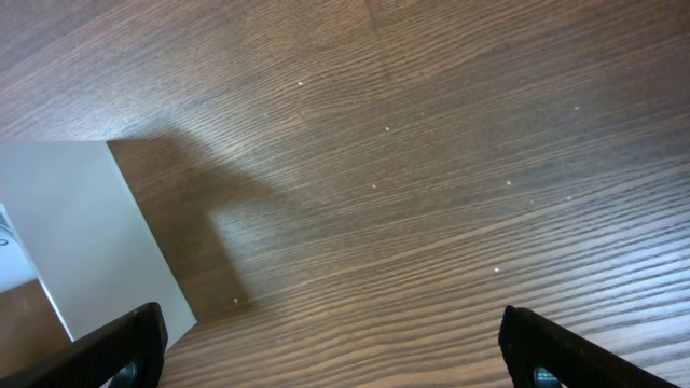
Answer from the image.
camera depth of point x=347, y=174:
28 centimetres
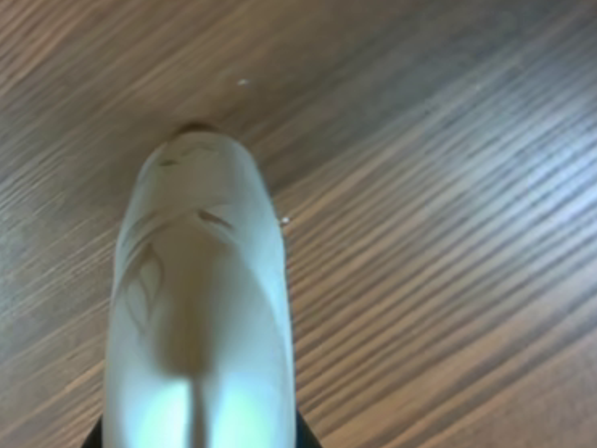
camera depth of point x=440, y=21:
22 centimetres
